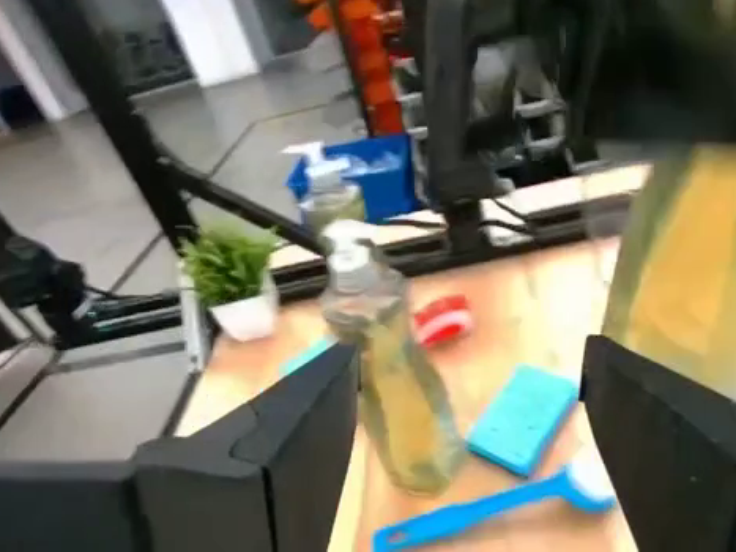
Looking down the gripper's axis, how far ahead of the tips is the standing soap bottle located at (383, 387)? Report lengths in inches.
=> 9.0
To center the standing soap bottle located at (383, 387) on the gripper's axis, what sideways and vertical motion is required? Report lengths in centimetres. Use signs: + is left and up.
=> (3.6, -16.0)
